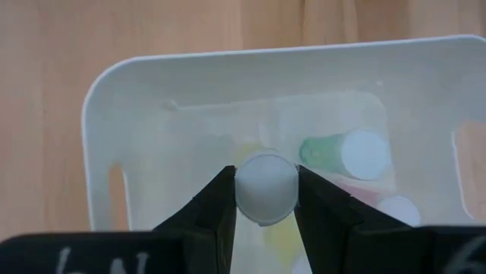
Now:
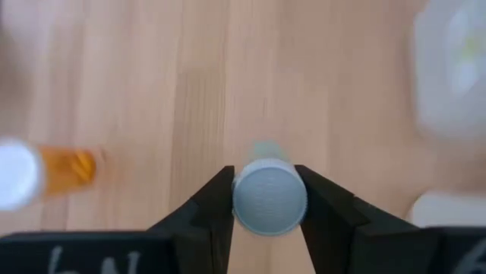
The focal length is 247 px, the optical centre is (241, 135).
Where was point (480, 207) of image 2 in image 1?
out of view
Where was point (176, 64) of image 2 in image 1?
out of view
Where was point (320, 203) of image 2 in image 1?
on the gripper
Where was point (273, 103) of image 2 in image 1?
out of view
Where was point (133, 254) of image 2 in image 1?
on the gripper
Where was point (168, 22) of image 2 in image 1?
out of view
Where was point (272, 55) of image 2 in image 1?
out of view
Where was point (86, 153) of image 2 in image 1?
out of view
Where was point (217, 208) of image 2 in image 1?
on the gripper
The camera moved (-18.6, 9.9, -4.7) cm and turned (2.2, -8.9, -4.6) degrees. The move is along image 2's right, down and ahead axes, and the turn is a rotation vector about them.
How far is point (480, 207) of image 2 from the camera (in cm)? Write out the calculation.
In image 1: out of view, so can't triangulate
Estimated depth ≈ 20.9 cm
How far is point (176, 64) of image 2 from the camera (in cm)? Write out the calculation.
In image 1: out of view, so can't triangulate
Estimated depth ≈ 23.0 cm
